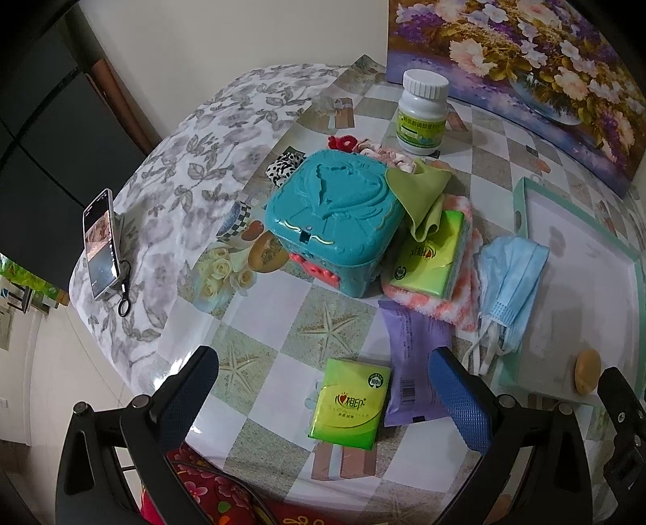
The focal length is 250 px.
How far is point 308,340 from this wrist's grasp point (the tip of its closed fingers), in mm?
75

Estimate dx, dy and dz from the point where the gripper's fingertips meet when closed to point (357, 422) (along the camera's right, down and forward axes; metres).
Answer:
(0.025, 0.066, 0.021)

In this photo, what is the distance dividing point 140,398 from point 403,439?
0.597ft

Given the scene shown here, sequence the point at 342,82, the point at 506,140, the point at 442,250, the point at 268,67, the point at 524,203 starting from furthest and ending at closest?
the point at 268,67
the point at 342,82
the point at 506,140
the point at 524,203
the point at 442,250

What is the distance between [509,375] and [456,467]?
0.289 feet

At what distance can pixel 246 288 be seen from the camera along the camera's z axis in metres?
0.224

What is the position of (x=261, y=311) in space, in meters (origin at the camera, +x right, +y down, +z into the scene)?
(-0.055, 0.031, 0.216)

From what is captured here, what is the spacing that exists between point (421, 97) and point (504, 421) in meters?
0.276

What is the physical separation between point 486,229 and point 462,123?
208 mm

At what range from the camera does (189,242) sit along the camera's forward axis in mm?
261

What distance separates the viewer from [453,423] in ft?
0.513

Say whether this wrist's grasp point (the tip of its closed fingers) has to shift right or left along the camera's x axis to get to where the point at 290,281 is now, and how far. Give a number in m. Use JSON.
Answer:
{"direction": "left", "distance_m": 0.028}

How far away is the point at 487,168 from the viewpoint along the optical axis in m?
0.247

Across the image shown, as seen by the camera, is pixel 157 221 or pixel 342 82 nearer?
pixel 157 221

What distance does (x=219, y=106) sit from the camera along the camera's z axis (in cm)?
39.6

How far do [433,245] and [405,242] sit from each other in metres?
0.025

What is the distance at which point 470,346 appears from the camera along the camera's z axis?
17.8cm

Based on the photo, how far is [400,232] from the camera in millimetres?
183

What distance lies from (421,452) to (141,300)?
0.332 metres

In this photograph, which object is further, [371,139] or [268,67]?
[268,67]

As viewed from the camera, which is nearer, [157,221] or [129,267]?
[129,267]

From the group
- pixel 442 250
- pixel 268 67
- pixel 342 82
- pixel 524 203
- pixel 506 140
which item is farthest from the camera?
pixel 268 67

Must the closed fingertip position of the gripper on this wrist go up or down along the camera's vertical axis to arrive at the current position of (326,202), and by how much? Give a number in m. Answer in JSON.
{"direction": "up", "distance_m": 0.079}

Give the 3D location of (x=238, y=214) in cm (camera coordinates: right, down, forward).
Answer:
(-9.2, -7.0, 25.7)

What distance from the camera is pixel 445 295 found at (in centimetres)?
15.1

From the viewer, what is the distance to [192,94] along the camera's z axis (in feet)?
2.132

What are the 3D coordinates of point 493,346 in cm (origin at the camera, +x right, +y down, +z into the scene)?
(13.4, 5.4, 15.4)
